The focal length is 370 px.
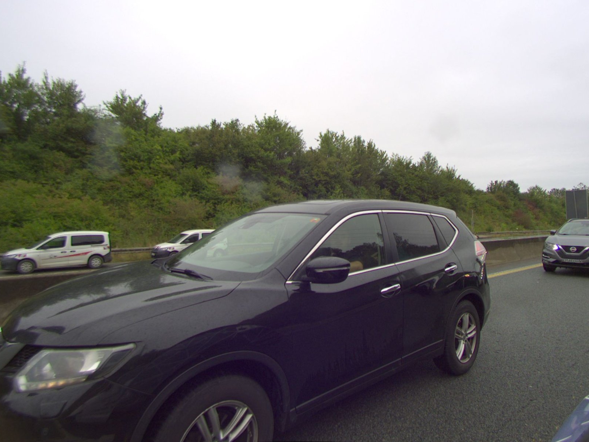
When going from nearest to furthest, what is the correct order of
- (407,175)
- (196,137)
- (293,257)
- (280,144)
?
(293,257) < (196,137) < (280,144) < (407,175)

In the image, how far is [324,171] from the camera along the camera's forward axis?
144 ft

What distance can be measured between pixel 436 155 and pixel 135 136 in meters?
46.1

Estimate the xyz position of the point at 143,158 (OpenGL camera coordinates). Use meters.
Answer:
(-13.40, 5.35, -32.66)

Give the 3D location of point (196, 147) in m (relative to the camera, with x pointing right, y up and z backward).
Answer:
(-9.34, 6.74, -34.93)

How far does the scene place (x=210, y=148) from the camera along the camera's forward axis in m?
35.2

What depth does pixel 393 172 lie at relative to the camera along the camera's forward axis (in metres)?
55.0

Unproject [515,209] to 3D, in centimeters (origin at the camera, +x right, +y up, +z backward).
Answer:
(4678, 232, -7624)

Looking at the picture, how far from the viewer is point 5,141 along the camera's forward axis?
27.9 m

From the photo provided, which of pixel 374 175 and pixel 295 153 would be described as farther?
pixel 374 175

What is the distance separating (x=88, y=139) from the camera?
3248 cm

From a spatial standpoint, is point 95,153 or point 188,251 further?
point 95,153

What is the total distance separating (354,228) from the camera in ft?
10.4

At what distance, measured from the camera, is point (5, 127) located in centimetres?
2779

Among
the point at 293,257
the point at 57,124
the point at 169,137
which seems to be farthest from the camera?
the point at 169,137

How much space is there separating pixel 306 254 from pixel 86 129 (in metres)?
34.4

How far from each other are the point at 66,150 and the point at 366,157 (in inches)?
1422

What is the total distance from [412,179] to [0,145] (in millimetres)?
47039

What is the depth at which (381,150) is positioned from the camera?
59.3 metres

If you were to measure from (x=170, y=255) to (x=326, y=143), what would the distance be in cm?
4685

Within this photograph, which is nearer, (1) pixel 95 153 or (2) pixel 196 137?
(1) pixel 95 153

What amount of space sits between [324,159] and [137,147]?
21.6 meters

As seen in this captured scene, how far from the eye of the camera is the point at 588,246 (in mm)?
9719
